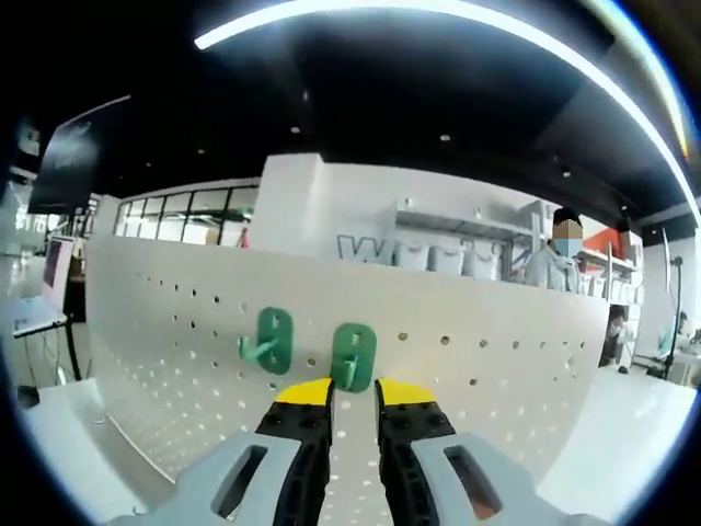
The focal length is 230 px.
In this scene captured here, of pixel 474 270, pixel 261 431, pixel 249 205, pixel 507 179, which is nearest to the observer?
pixel 261 431

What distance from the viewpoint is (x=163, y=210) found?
12.042ft

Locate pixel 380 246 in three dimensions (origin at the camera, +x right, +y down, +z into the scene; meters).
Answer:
(0.294, -0.287, 2.604)

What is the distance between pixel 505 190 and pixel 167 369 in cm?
327.6

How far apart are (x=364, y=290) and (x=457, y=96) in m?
2.22

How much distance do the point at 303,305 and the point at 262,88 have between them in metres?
2.42

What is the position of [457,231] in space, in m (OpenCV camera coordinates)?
(1.131, -0.437, 2.359)

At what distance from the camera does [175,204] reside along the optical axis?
3607mm

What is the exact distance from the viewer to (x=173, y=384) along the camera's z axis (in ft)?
0.49

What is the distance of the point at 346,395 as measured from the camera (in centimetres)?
13.1

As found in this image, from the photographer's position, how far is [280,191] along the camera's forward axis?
260.2 centimetres

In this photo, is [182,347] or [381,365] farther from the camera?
[182,347]

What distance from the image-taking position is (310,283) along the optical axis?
13.7 cm

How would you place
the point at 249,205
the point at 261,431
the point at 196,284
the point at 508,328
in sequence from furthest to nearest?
the point at 249,205 → the point at 196,284 → the point at 508,328 → the point at 261,431

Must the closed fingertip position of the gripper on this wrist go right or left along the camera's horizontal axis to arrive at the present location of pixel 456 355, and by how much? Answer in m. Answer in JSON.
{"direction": "right", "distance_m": 0.050}

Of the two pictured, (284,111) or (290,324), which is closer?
(290,324)

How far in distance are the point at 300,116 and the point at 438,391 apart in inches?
102.42

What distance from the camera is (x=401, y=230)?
250.0cm

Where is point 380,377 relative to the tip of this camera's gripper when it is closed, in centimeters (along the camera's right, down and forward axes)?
(0.4, 0.8, 0.1)

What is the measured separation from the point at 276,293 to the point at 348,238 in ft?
8.38

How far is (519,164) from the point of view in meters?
2.02

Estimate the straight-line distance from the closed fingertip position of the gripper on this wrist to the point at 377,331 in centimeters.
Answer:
2.1

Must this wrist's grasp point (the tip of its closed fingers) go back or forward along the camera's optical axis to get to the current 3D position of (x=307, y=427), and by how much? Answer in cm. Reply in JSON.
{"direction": "back", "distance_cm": 6.1}

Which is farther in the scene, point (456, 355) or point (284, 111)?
point (284, 111)

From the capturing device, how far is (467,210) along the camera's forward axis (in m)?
2.46

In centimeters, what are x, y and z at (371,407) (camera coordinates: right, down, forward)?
(1.1, 8.5, 12.8)

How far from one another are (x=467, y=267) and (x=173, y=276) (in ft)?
7.00
